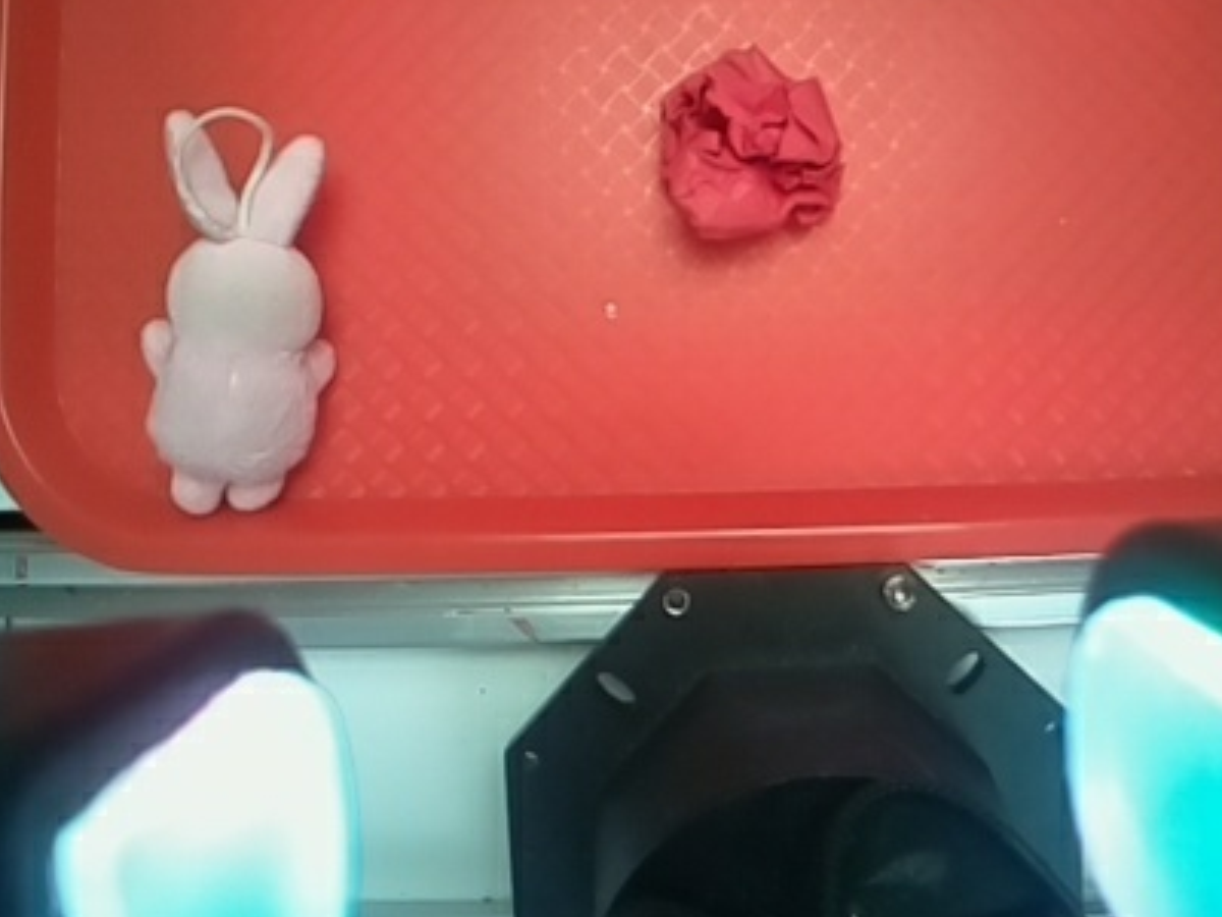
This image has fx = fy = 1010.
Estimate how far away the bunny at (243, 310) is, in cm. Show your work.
Physical size ~ 3.9 cm
Endpoints: (164, 315), (323, 305)
Size in pixels = sqrt((323 - 164)**2 + (315 - 305)**2) = 159 px
Distance from the camera = focal length * physical size / size in pixels = 1010 * 3.9 / 159 = 24.8 cm
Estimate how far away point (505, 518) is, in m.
0.28
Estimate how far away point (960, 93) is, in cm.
29.0
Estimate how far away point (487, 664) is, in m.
0.28
